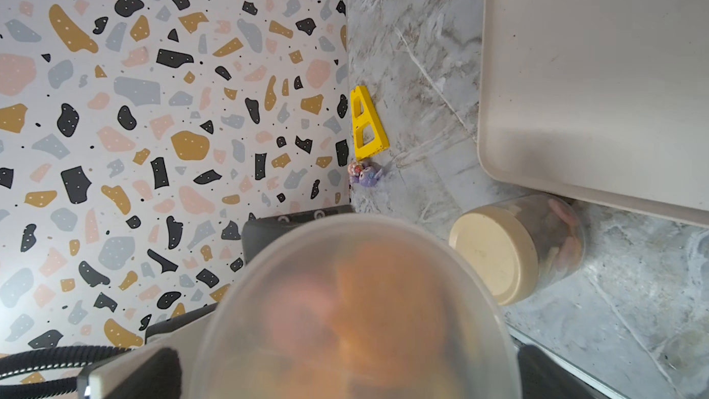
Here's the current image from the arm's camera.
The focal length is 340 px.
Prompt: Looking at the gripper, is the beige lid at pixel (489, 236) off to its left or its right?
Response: right

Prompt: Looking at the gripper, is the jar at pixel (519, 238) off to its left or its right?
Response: right

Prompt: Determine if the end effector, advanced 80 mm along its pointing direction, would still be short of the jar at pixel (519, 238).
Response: Yes.

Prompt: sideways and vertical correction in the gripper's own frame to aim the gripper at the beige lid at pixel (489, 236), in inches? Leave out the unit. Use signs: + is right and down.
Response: [5, 4]

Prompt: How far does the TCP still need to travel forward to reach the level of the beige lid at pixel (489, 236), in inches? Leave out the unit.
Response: 7

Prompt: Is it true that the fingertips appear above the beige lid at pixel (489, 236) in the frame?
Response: No.

